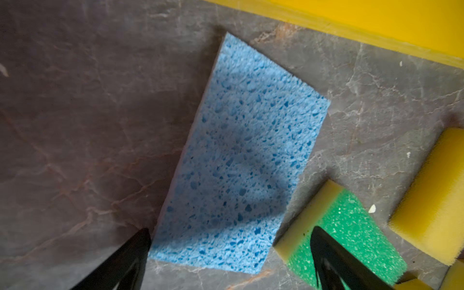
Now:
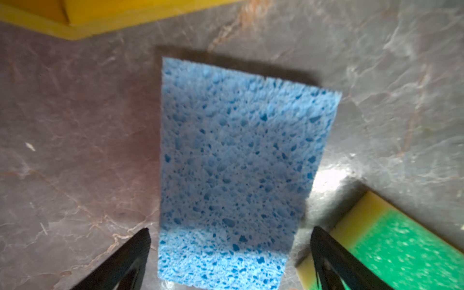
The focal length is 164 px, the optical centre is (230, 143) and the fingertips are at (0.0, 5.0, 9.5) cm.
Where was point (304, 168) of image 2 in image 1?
[303, 149]
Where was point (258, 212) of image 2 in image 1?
[266, 182]
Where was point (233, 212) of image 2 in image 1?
[246, 180]
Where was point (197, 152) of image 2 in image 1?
[232, 119]
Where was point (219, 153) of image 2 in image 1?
[249, 124]
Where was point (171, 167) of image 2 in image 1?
[205, 128]
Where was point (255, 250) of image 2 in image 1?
[255, 220]
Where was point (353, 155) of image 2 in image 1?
[323, 151]
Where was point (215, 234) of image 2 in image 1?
[226, 202]
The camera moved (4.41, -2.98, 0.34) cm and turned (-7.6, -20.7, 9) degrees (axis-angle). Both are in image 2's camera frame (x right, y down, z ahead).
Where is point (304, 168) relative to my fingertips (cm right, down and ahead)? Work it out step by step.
Same point in image 1: (303, 149)
Lens distortion: small
Corrected for the turn = (303, 149) rotated by (7.6, 20.7, -9) degrees = (392, 105)
Shift in x = 392 - 304 = 88 px
Pixels from centre = 392 - 230 = 162 px
Depth = (focal length · move right - pixels from centre · move ahead) / shift = (164 · 4.41 - 162 · 0.34) / 88 = (723.24 - 55.08) / 88 = 668.16 / 88 = 7.6 cm
Right of the camera = (x - centre x) · depth / focal length = (304 - 230) · 7.6 / 164 = 3.4 cm
Down from the camera = (y - centre y) · depth / focal length = (168 - 143) · 7.6 / 164 = 1.2 cm
Offset = (right, down, depth) - fingertips = (3.4, 1.2, 7.6) - (0.0, 5.0, 9.5) = (3.4, -3.8, -1.9) cm
Between the fingers? no
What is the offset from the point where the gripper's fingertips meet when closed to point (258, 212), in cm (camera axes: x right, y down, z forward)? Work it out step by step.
Same point in image 1: (266, 182)
Lens distortion: small
Corrected for the turn = (266, 182) rotated by (7.6, 20.7, -9) degrees = (340, 152)
Shift in x = 340 - 258 = 82 px
Pixels from centre = 340 - 230 = 110 px
Depth = (focal length · move right - pixels from centre · move ahead) / shift = (164 · 4.41 - 110 · 0.34) / 82 = (723.24 - 37.4) / 82 = 685.84 / 82 = 8.4 cm
Right of the camera ≈ 1.4 cm
Down from the camera ≈ 3.3 cm
Offset = (right, down, depth) - fingertips = (1.4, 3.3, 8.4) - (0.0, 5.0, 9.5) = (1.4, -1.7, -1.1) cm
Between the fingers? no
